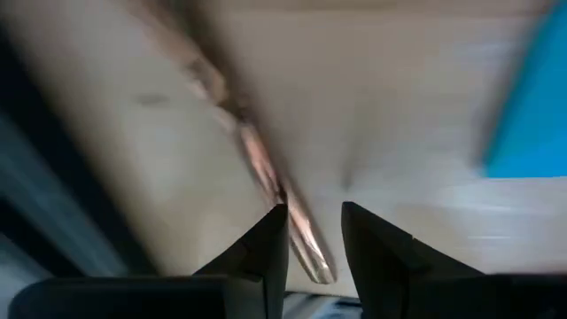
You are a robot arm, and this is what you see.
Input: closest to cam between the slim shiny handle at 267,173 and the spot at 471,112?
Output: The spot at 471,112.
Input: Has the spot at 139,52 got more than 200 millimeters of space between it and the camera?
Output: No.
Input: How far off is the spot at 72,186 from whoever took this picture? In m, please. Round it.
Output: 0.13 meters.
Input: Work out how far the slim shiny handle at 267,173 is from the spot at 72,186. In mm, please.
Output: 91 millimeters.
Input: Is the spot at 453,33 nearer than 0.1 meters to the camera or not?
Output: Yes.
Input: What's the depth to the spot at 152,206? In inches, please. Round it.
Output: 6 inches.
